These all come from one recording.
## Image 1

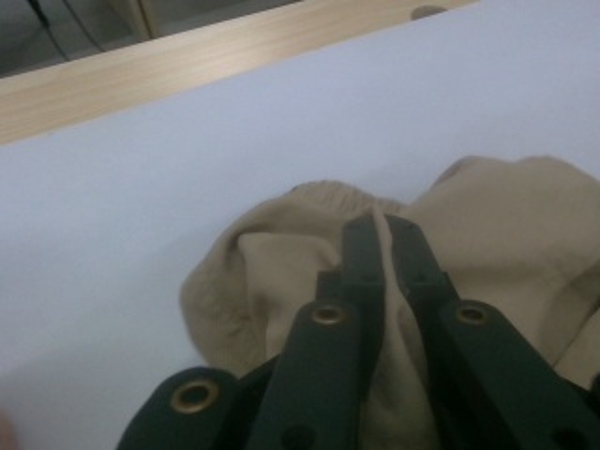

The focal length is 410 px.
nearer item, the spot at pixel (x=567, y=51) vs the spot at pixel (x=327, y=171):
The spot at pixel (x=327, y=171)
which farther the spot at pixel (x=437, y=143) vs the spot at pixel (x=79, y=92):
The spot at pixel (x=79, y=92)
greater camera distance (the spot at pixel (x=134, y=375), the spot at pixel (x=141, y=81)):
The spot at pixel (x=141, y=81)
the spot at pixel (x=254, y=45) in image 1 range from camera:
36.9 cm
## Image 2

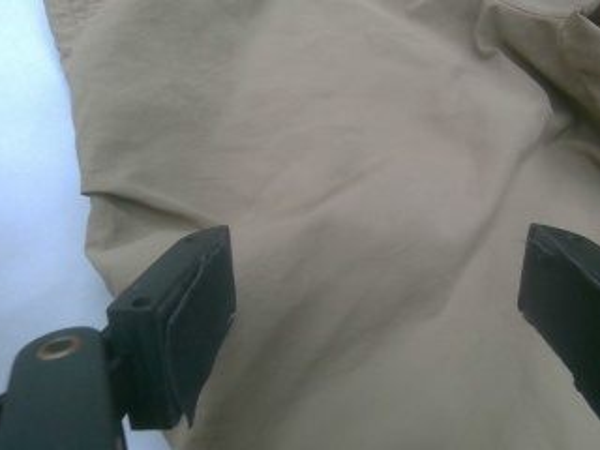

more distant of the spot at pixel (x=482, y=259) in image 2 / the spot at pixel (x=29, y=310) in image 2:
The spot at pixel (x=482, y=259) in image 2
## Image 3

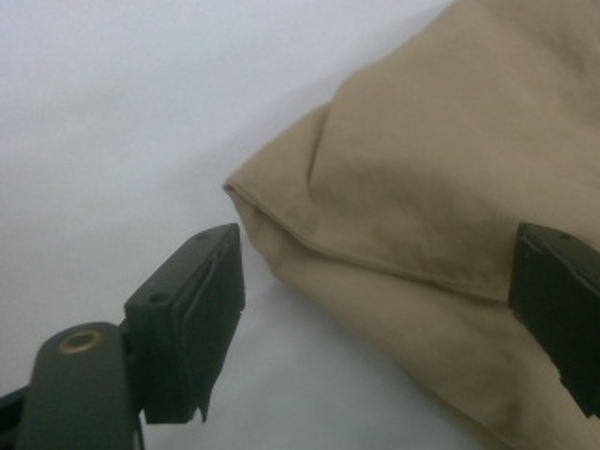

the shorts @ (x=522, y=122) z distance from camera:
15.6 cm
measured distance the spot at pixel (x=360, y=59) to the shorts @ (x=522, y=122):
7.6 cm
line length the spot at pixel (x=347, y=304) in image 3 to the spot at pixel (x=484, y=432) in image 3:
5.5 cm
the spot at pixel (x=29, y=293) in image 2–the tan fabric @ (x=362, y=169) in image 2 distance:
14.3 cm
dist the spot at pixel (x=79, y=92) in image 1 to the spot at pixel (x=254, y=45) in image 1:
14.7 cm
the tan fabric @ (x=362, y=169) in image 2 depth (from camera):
19.4 cm
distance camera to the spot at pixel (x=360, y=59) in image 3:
18.4 cm
